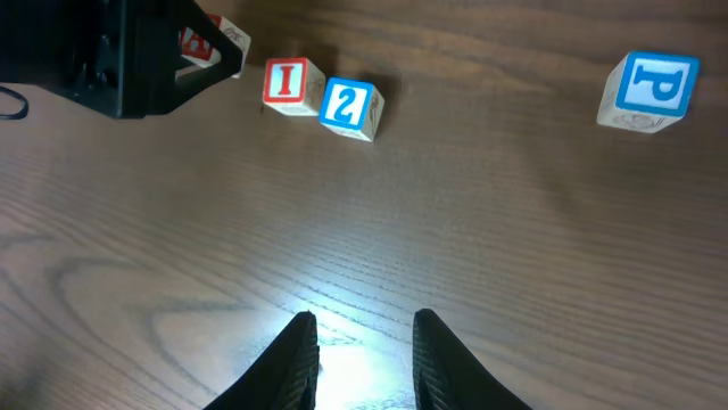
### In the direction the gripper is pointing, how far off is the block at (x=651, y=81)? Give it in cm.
~11.5 centimetres

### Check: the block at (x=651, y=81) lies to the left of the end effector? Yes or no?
no

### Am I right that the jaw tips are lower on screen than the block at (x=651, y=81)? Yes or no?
yes

